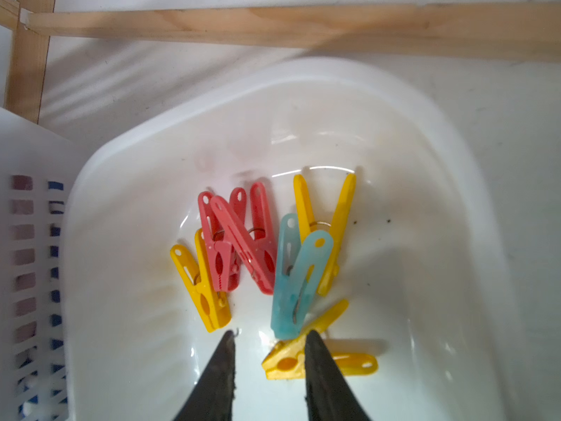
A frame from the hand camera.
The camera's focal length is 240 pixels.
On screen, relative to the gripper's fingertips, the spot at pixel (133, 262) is higher.
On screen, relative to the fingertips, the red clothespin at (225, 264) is higher.
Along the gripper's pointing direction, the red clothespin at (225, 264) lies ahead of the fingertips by 1.6 in.
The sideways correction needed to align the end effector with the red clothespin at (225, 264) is 0.9 in to the left.
